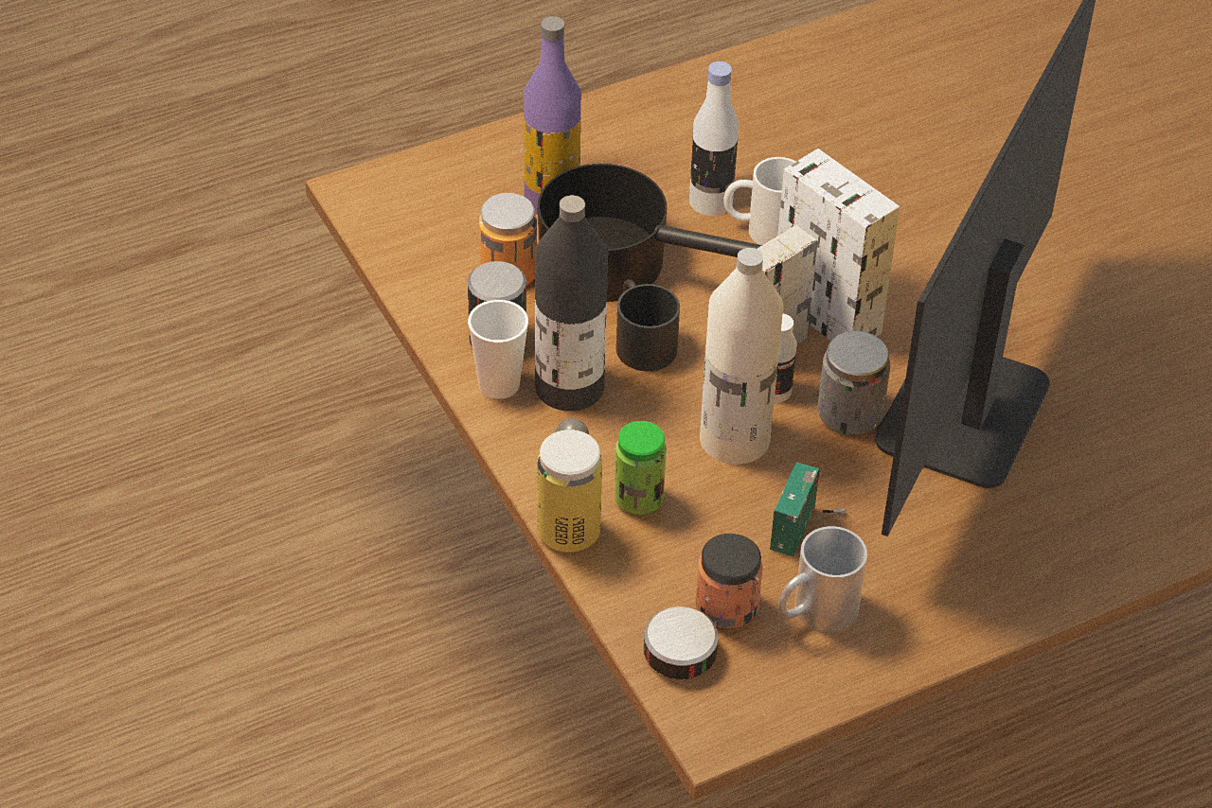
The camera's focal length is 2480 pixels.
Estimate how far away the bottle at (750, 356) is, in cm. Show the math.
Physical size ≈ 8.7 cm
Endpoints: (705, 352), (778, 359)
Size in pixels = sqrt((778 - 705)^2 + (359 - 352)^2) = 73 px
Depth = focal length * physical size / size in pixels = 2480 * 8.7 / 73 = 295.6 cm
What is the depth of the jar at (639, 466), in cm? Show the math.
Physical size ≈ 5.9 cm
Endpoints: (616, 466), (665, 468)
Size in pixels = sqrt((665 - 616)^2 + (468 - 466)^2) = 49 px
Depth = focal length * physical size / size in pixels = 2480 * 5.9 / 49 = 298.6 cm
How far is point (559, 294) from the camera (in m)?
2.972
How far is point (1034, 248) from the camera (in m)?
3.206
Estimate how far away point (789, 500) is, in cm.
292.6
